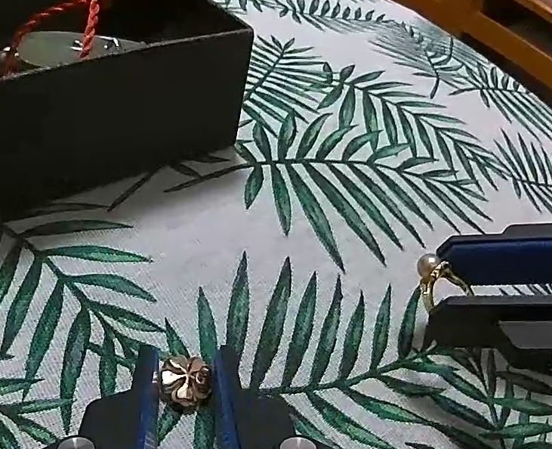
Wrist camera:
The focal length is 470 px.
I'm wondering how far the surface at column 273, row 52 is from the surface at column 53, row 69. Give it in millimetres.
175
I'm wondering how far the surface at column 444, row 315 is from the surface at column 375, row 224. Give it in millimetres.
71
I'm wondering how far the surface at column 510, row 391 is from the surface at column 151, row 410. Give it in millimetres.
127
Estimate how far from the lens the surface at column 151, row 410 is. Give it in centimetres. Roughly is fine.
9
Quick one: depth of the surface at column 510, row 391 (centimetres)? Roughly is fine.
15
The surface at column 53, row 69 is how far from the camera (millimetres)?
121
